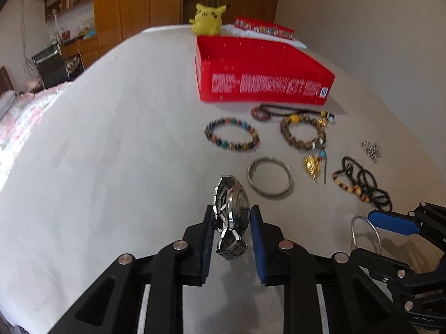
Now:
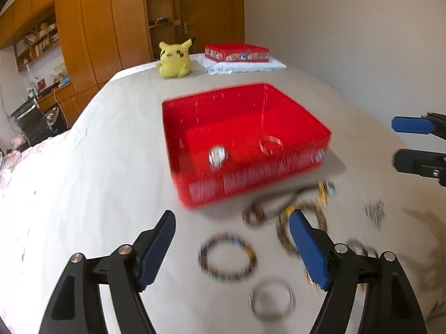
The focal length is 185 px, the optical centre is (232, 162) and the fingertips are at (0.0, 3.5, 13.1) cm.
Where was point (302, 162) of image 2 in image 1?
[308, 90]
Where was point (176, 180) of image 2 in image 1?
[202, 68]
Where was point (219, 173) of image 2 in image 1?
[238, 72]
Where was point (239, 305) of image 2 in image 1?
[237, 169]
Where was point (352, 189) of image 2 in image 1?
[351, 126]
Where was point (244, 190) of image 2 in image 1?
[256, 97]
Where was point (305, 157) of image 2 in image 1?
[310, 86]
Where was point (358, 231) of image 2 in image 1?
[355, 154]
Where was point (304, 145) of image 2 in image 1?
[311, 76]
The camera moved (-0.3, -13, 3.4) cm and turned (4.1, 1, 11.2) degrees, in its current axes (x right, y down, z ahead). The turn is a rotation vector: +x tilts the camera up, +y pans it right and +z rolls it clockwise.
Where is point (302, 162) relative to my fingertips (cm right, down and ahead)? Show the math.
Same point in image 1: (308, 90)
Lens distortion: too large to triangulate
Depth ≈ 27.0 cm
Right of the camera ≈ 10.8 cm
Down from the camera ≈ -0.1 cm
Offset = (right, down, depth) - fingertips = (10.8, -0.1, 27.0) - (0.0, 3.5, 13.1) = (10.8, -3.6, 13.9) cm
Between the fingers? no
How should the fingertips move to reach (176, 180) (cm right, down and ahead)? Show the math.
Same point in image 1: (202, 68)
Lens distortion: too large to triangulate
Depth ≈ 20.7 cm
Right of the camera ≈ -6.5 cm
Down from the camera ≈ 2.1 cm
Offset = (right, down, depth) - fingertips = (-6.5, 2.1, 20.7) - (0.0, 3.5, 13.1) = (-6.5, -1.4, 7.6) cm
Between the fingers? no
